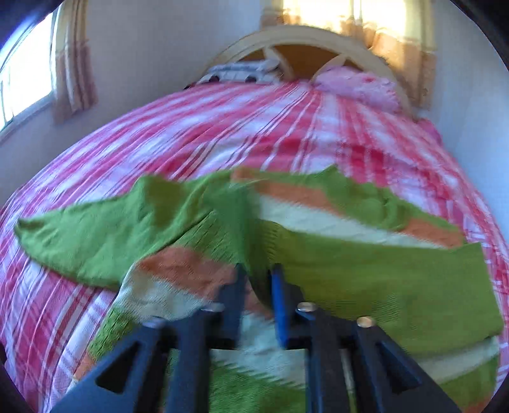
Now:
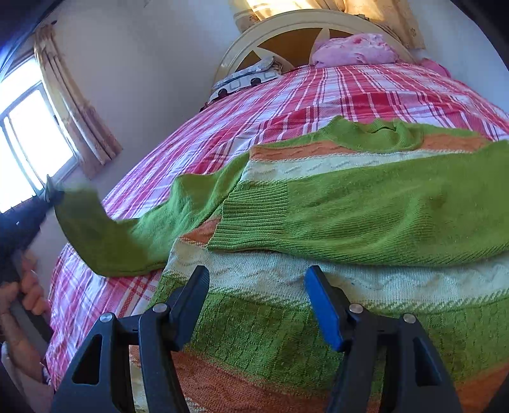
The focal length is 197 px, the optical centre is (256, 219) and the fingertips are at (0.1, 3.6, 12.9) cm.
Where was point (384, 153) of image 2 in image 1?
[371, 227]
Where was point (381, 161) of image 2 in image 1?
[367, 236]
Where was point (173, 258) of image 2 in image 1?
[126, 290]
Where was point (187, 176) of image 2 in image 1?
[154, 177]
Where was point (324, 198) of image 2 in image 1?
[308, 264]
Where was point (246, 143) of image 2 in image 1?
[227, 154]
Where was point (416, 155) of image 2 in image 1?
[400, 239]
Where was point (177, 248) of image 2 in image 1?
[133, 278]
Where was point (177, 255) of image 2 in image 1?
[131, 287]
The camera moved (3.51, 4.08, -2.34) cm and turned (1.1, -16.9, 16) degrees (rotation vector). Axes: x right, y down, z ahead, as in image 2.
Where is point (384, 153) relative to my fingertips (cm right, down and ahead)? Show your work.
Same point in image 1: (371, 227)
Lens distortion: too large to triangulate
Depth ≈ 16.5 cm
Right of the camera ≈ 13.2 cm
Down from the camera ≈ -6.9 cm
Offset = (right, down, depth) − fingertips = (13.2, -6.9, 16.5) − (0.1, 3.6, 12.9) = (13.1, -10.5, 3.6) cm
If I closed now, would that point be between the fingertips? no
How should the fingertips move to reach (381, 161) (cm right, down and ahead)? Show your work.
Same point in image 1: (367, 236)
Lens distortion: too large to triangulate
Depth ≈ 16.0 cm
Right of the camera ≈ 12.3 cm
Down from the camera ≈ -5.7 cm
Offset = (right, down, depth) − fingertips = (12.3, -5.7, 16.0) − (0.1, 3.6, 12.9) = (12.2, -9.3, 3.1) cm
If I closed now, would that point be between the fingertips? no
